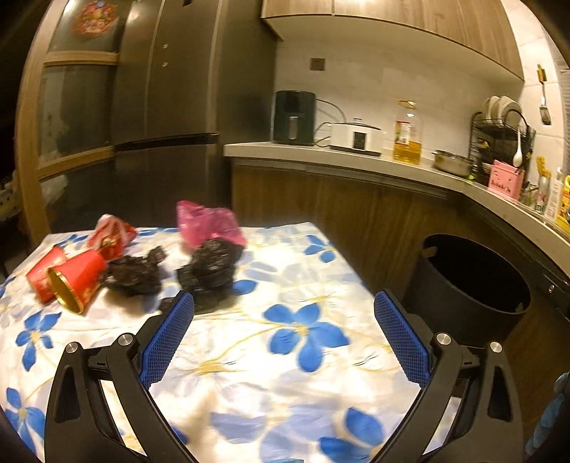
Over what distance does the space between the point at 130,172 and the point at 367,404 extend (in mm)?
1246

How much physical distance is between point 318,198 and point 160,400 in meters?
0.81

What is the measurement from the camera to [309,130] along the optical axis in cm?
107.2

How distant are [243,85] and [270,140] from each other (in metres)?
0.46

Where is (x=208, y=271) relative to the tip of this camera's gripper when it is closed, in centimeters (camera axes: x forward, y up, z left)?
(8.9, -0.5, 7.8)

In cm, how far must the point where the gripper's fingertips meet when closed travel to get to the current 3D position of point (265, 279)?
19.9

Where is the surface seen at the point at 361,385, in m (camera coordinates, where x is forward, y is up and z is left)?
(0.165, -0.147, -0.075)

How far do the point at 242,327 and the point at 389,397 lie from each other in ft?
0.57

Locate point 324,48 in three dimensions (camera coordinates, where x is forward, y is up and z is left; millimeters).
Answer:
(1001, 1150, -252)

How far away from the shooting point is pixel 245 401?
146 millimetres

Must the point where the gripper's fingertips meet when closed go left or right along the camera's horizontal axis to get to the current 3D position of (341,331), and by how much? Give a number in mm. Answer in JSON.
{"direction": "right", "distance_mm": 68}

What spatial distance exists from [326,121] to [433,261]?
3.641 ft

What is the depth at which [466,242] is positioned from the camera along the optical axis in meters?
0.32

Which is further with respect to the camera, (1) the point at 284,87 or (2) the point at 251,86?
(1) the point at 284,87

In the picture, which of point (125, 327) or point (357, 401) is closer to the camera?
point (357, 401)

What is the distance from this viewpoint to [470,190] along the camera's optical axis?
567mm

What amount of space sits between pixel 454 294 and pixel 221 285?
0.27 meters

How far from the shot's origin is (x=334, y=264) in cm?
38.3

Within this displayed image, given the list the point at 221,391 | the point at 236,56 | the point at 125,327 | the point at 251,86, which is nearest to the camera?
the point at 221,391

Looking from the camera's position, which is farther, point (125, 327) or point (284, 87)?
point (284, 87)

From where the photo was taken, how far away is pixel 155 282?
0.25 metres

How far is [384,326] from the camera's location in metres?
0.09

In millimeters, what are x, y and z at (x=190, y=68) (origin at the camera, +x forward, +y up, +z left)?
(622, 642, 363)

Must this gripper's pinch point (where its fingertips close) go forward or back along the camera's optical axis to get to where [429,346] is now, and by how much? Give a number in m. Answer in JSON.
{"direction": "back", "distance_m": 0.070}

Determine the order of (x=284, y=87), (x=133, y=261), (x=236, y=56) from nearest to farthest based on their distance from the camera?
1. (x=133, y=261)
2. (x=236, y=56)
3. (x=284, y=87)

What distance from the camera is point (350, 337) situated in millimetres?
227

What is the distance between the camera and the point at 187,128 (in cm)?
73.2
